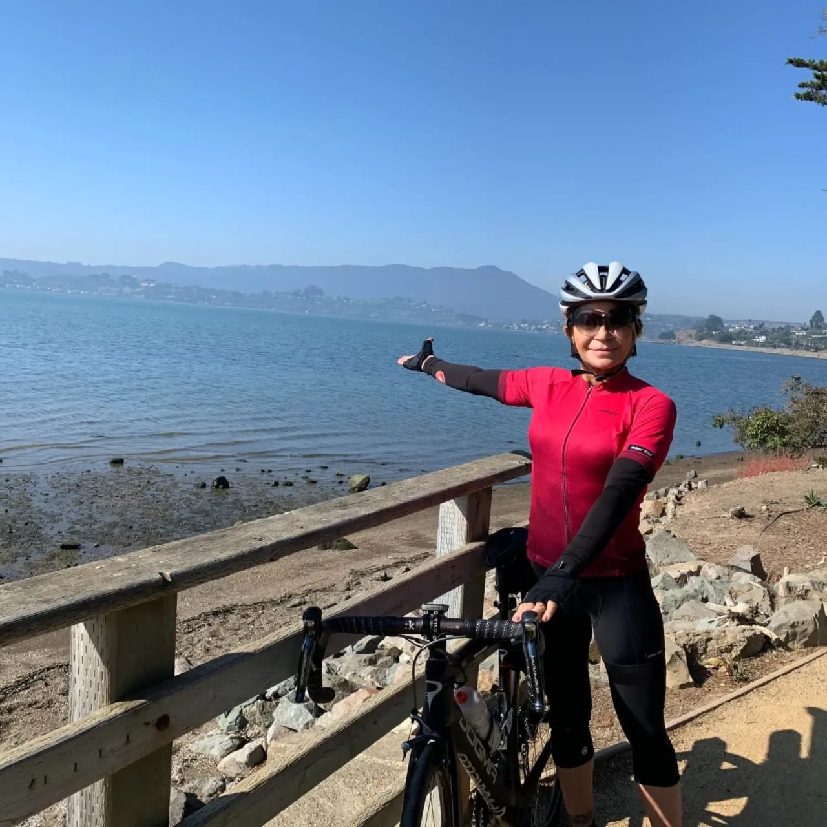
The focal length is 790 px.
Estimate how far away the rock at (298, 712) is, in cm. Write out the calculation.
Edge pixels: (275, 707), (314, 721)
True size: about 29.8 cm
Size in pixels = sqrt((314 - 275)^2 + (721 - 707)^2) = 41 px
Distance = focal length * true size / size in pixels = 790 * 29.8 / 41 = 574.2 cm
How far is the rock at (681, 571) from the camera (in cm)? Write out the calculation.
Edge pixels: (659, 573), (703, 564)
True size: about 39.9 cm
Size in pixels = sqrt((703 - 659)^2 + (573 - 564)^2) = 45 px
Distance = focal length * true size / size in pixels = 790 * 39.9 / 45 = 700.5 cm
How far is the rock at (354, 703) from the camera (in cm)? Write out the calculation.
Edge pixels: (331, 716), (376, 689)
True size: about 37.0 cm
Size in pixels = sqrt((376 - 331)^2 + (716 - 689)^2) = 52 px
Distance = focal length * true size / size in pixels = 790 * 37.0 / 52 = 562.1 cm
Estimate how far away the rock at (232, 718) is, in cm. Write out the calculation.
Edge pixels: (217, 721), (247, 721)
True size: about 22.9 cm
Size in pixels = 247 - 217 = 30 px
Distance = focal length * true size / size in pixels = 790 * 22.9 / 30 = 603.0 cm
